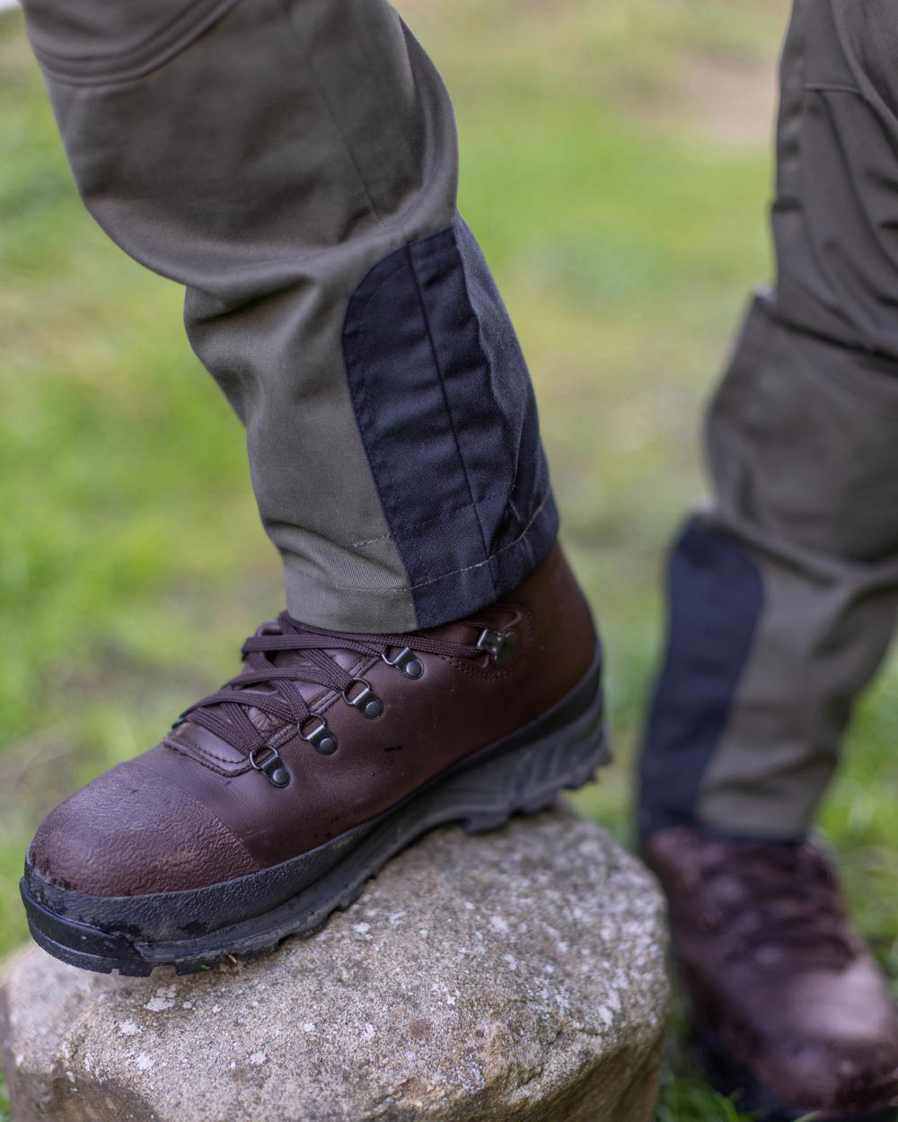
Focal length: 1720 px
Let me know the depth of the brown leather hiking boot at pixel (318, 781).
[A] 147.7 centimetres
[B] 79.1 centimetres
Answer: B
i need the depth for the boot toe cap at pixel (134, 839)
[A] 158.5 centimetres
[B] 75.4 centimetres
[C] 333.4 centimetres
[D] 701.1 centimetres
Answer: B
How far is the black rubber outsole at pixel (330, 864) from me, looking through this camera?
[A] 81.1 centimetres
[B] 157.9 centimetres
Answer: A
Tell me: the navy blue reinforced panel at pixel (448, 423) or the spot at pixel (499, 865), which is nearer the camera?
[A] the spot at pixel (499, 865)
[B] the navy blue reinforced panel at pixel (448, 423)
Answer: B
